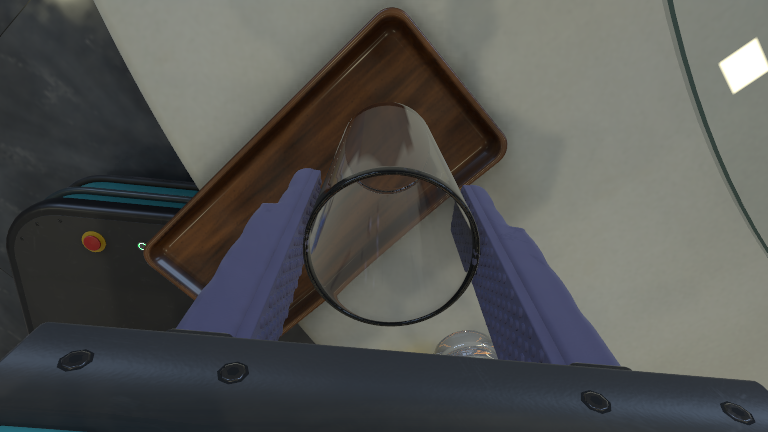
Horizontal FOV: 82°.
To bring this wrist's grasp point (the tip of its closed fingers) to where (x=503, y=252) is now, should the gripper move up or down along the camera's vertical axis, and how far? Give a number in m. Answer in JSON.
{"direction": "down", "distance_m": 0.019}

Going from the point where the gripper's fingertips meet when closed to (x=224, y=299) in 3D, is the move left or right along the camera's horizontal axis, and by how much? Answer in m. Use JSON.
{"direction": "left", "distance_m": 0.040}

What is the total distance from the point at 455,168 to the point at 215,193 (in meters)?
0.18

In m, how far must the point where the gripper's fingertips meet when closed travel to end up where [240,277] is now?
0.10

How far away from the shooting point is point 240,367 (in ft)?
0.23

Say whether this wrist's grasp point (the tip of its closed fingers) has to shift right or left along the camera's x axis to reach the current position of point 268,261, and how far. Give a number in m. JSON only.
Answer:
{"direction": "left", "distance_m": 0.034}

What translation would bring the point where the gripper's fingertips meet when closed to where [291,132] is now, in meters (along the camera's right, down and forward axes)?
(-0.070, -0.054, 0.118)

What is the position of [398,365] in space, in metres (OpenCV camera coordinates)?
(0.002, 0.025, 0.075)

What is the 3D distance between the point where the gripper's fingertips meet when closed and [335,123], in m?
0.14

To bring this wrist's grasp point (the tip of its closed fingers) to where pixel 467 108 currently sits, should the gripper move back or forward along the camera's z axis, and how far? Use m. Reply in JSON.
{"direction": "forward", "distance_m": 0.107}

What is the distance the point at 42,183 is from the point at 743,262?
4.658ft

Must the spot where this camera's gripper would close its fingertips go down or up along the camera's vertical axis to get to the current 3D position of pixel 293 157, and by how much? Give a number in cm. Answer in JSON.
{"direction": "up", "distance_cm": 3.7}

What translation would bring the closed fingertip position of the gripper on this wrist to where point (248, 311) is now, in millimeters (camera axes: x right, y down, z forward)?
(-34, 29, -106)

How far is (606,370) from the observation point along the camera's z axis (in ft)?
0.26

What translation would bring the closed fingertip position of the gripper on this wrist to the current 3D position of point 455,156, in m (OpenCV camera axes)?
(0.051, -0.038, 0.126)

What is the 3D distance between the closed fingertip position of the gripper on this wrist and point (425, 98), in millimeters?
136

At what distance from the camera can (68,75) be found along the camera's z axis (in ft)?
3.41

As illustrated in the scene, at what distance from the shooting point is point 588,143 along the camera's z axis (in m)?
0.34

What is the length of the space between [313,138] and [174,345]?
266 millimetres

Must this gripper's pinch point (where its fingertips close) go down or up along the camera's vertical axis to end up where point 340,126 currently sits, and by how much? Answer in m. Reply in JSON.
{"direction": "up", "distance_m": 0.058}
